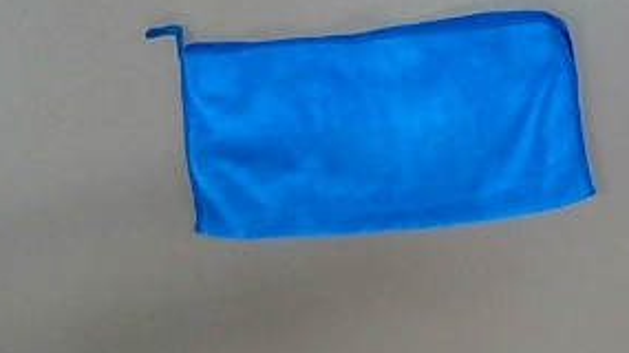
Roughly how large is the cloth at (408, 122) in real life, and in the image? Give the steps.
True span ≈ 29.2 cm
Endpoints: (183, 132), (578, 116)
Apparent span = √((578 − 183)² + (132 − 116)²) = 395 px
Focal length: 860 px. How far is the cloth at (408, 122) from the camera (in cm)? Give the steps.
Depth = focal length × true span / apparent span = 860 × 29.2 / 395 = 63.6 cm
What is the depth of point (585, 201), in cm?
64.3
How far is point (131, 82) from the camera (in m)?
0.629
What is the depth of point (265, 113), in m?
0.631
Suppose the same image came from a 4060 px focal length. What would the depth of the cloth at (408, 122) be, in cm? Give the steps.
Depth = focal length × true span / apparent span = 4060 × 29.2 / 395 = 300.1 cm
